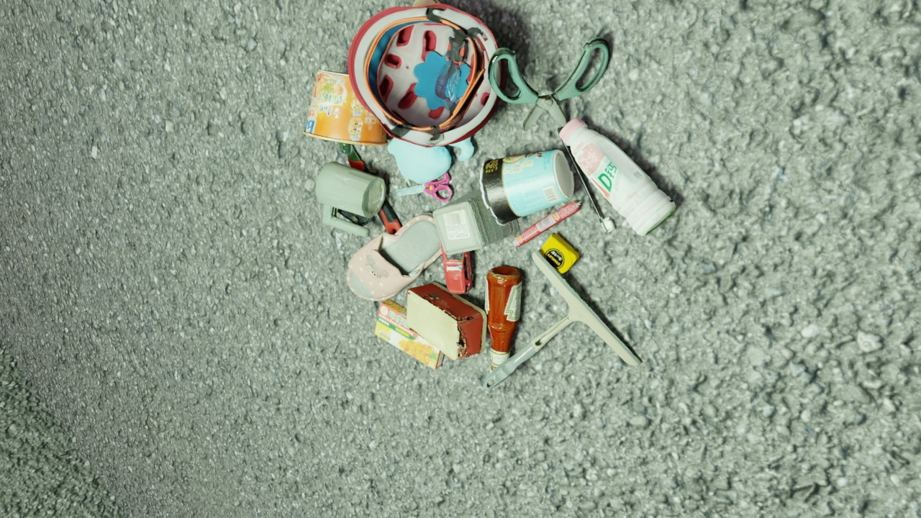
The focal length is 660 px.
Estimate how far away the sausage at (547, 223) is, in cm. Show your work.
Opposite edges: (512, 243), (581, 201)
True size ~ 13.1 cm
Size in pixels = sqrt((581 - 512)**2 + (243 - 201)**2) = 81 px
Distance = focal length * true size / size in pixels = 660 * 13.1 / 81 = 106.7 cm
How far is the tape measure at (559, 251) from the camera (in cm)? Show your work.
Opposite edges: (547, 240), (572, 265)
True size ~ 5.9 cm
Size in pixels = sqrt((572 - 547)**2 + (265 - 240)**2) = 35 px
Distance = focal length * true size / size in pixels = 660 * 5.9 / 35 = 111.3 cm
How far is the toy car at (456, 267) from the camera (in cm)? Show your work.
Opposite edges: (440, 245), (465, 292)
True size ~ 9.5 cm
Size in pixels = sqrt((465 - 440)**2 + (292 - 245)**2) = 53 px
Distance = focal length * true size / size in pixels = 660 * 9.5 / 53 = 118.3 cm
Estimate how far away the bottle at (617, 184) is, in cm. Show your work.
Opposite edges: (563, 126), (660, 223)
True size ~ 20.0 cm
Size in pixels = sqrt((660 - 563)**2 + (223 - 126)**2) = 137 px
Distance = focal length * true size / size in pixels = 660 * 20.0 / 137 = 96.4 cm
